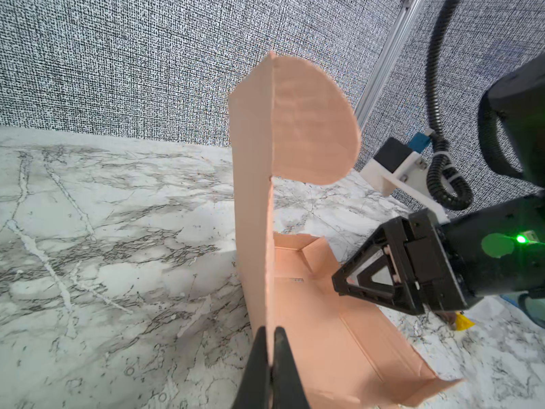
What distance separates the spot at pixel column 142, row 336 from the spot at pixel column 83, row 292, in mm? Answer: They're about 68 mm apart.
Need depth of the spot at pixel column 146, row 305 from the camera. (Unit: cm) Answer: That's 20.5 cm.
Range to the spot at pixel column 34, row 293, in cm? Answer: Its depth is about 18.5 cm.
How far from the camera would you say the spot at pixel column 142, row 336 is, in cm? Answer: Its depth is about 18.4 cm.
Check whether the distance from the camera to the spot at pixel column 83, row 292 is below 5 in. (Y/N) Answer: N
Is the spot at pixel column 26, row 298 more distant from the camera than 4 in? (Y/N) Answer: Y
